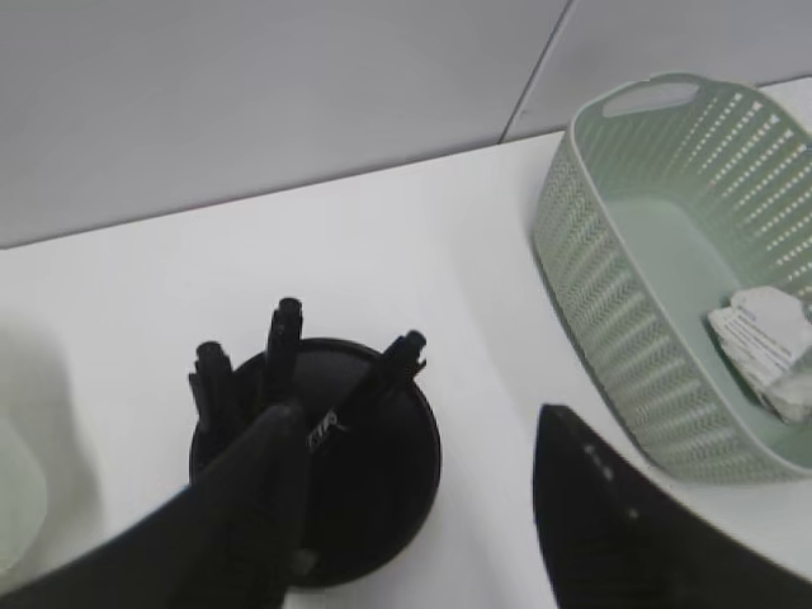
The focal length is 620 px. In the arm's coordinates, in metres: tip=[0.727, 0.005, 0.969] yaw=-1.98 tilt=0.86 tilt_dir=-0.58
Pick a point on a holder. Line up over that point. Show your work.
Holder: at (374, 476)
Going straight down, the gripper lands at: (332, 546)
Offset right in the image ≈ 0.008 m
Offset up in the image ≈ 0.019 m
Image right, in the arm's axes = (cos(yaw), sin(yaw)) = (cos(-1.98), sin(-1.98)) = (-0.398, -0.917)
Image up, in the arm's axes = (-sin(yaw), cos(yaw)) = (0.917, -0.398)
Move = offset right × image right + offset up × image up = 0.008 × (-0.398, -0.917) + 0.019 × (0.917, -0.398) = (0.014, -0.015) m
Target = tip + move = (0.727, 0.005) + (0.014, -0.015) = (0.741, -0.010) m
Length of the move = √(0.014² + (-0.015)²) = 0.021 m
Lined up before the move (within 0.02 m)? 0.021 ≥ 0.02, so no
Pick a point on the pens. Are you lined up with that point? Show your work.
Pens: at (281, 331)
Going straight down, the gripper lands at: (332, 546)
Offset right in the image ≈ -0.030 m
Offset up in the image ≈ 0.057 m
Image right, in the arm's axes = (cos(yaw), sin(yaw)) = (cos(-1.98), sin(-1.98)) = (-0.398, -0.917)
Image up, in the arm's axes = (-sin(yaw), cos(yaw)) = (0.917, -0.398)
Move = offset right × image right + offset up × image up = -0.030 × (-0.398, -0.917) + 0.057 × (0.917, -0.398) = (0.064, 0.005) m
Target = tip + move = (0.727, 0.005) + (0.064, 0.005) = (0.791, 0.010) m
Length of the move = √(0.064² + 0.005²) = 0.064 m
Lined up (within 0.02 m)? 0.064 ≥ 0.02, so no
